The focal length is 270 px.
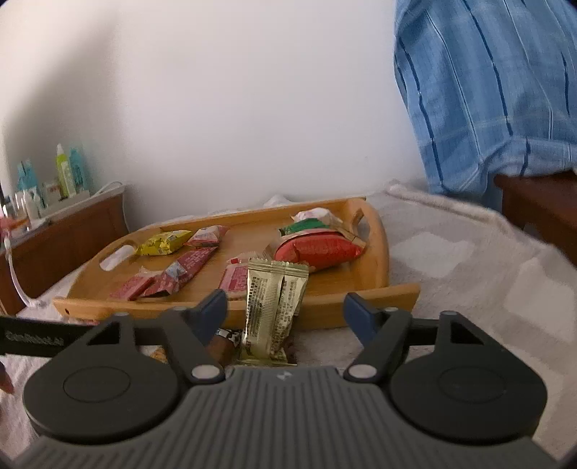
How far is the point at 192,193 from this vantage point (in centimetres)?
69.4

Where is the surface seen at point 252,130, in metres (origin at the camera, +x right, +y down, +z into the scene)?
(-0.079, -0.238, 0.613)

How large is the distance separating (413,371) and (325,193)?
0.599m

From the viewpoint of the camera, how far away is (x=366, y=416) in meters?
0.041

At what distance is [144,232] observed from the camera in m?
0.405

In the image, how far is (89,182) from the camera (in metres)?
0.744

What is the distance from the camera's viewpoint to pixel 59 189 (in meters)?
0.634

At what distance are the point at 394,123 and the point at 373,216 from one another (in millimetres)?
404

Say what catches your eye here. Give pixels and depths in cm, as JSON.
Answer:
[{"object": "red pouch", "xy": [317, 249], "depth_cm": 22.5}, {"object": "gold packet", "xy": [274, 307], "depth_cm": 16.1}]

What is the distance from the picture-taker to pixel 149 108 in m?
0.630

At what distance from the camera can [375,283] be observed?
0.583 ft

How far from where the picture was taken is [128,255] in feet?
1.154

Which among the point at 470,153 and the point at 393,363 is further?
the point at 470,153

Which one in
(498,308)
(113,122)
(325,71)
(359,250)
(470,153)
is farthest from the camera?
(113,122)

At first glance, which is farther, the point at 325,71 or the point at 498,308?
the point at 325,71

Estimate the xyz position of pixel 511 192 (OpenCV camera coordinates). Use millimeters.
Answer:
(413, -69, 357)

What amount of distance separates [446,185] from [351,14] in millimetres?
443

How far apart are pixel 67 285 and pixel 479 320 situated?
557 millimetres
